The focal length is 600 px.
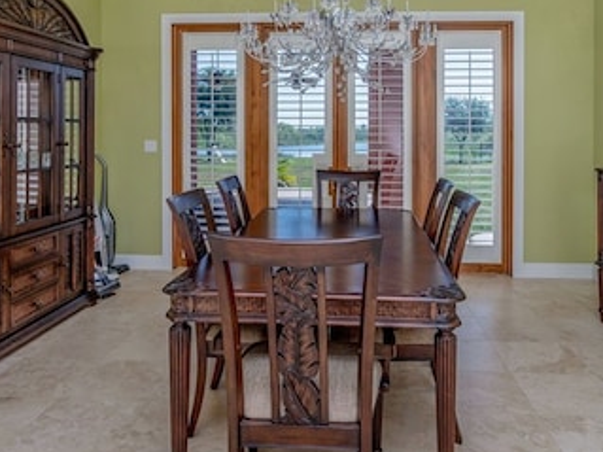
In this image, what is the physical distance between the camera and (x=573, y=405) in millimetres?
2950

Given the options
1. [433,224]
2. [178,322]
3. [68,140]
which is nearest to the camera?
[178,322]

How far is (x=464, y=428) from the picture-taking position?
2709 mm

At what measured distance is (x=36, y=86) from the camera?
348 cm

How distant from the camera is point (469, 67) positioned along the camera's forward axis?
517cm

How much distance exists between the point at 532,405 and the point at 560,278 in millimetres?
2648

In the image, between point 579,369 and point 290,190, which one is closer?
point 579,369

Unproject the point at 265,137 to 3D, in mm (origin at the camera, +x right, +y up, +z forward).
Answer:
(-329, 805, 5260)

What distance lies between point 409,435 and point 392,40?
2.35m

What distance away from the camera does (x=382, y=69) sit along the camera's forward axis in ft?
16.8

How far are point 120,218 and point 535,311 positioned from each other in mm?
3484

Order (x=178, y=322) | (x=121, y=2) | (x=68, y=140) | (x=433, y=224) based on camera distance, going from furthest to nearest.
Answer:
1. (x=121, y=2)
2. (x=68, y=140)
3. (x=433, y=224)
4. (x=178, y=322)

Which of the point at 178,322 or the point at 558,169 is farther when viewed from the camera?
the point at 558,169

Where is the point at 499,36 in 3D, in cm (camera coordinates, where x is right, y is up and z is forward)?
(171, 165, 514)

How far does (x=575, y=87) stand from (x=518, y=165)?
795 millimetres

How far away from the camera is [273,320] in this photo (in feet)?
5.49

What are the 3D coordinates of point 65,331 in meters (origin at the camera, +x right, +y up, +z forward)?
(-1.49, -0.66, 3.75)

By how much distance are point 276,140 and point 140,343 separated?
2.34 m

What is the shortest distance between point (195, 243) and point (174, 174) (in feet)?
9.26

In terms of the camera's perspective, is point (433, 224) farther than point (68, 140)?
No

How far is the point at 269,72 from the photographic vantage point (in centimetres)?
505

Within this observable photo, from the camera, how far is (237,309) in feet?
6.12

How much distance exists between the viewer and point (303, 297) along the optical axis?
5.54ft
